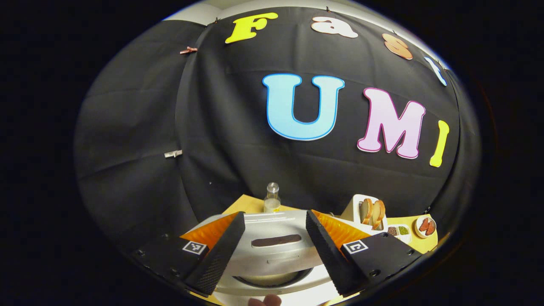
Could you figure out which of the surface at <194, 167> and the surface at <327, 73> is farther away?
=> The surface at <194, 167>
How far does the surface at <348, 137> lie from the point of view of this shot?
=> Roughly 46.4 centimeters
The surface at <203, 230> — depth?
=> Roughly 9.2 centimeters
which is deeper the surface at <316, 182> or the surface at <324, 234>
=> The surface at <316, 182>
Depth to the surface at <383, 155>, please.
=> Roughly 43.2 centimeters
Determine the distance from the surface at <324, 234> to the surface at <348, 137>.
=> Roughly 47.6 centimeters
